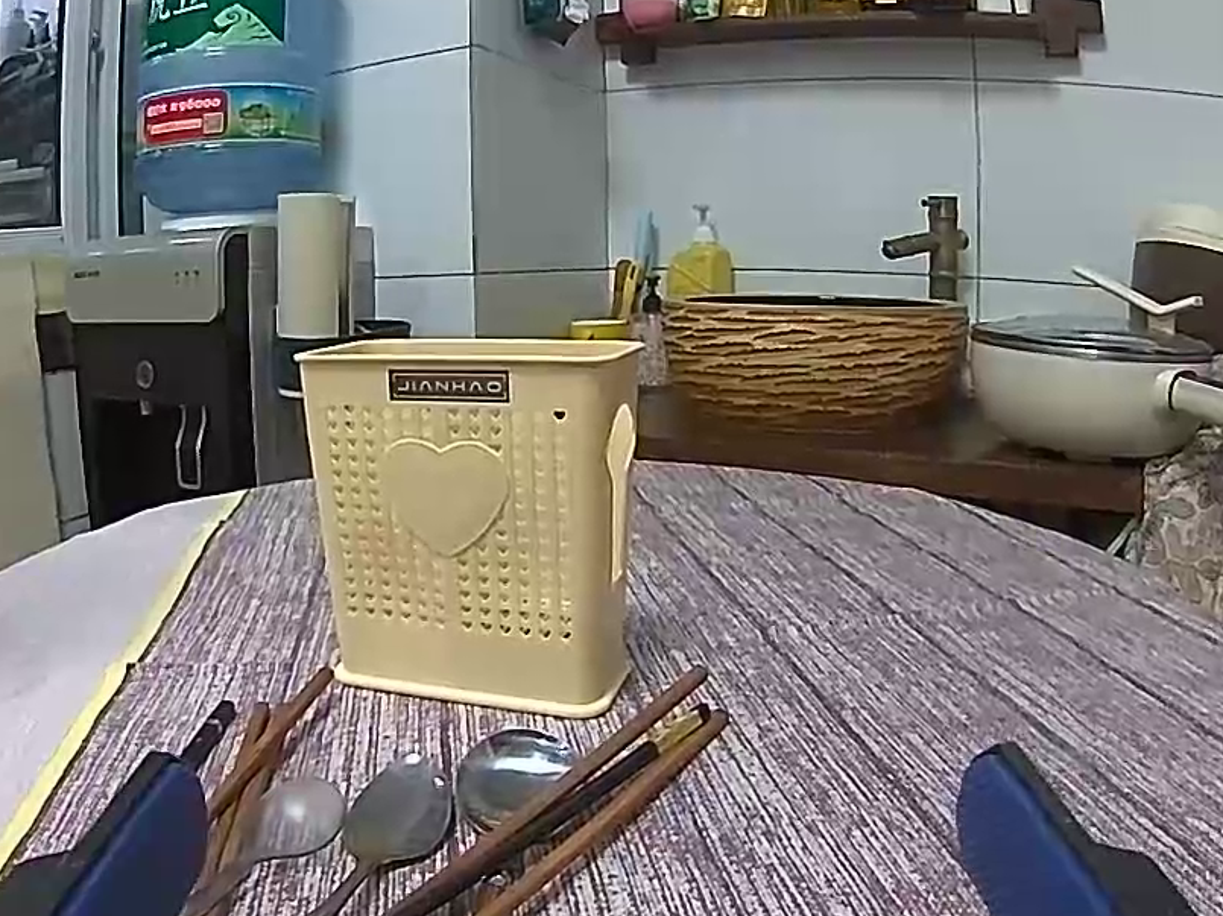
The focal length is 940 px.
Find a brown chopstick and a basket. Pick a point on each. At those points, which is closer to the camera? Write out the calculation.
Brown chopstick: at (670, 764), depth ≈ 33.9 cm
Basket: at (468, 470), depth ≈ 37.7 cm
Depths: 33.9 < 37.7
Answer: brown chopstick
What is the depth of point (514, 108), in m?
1.190
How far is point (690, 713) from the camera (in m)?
0.366
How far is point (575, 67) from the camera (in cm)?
132.7
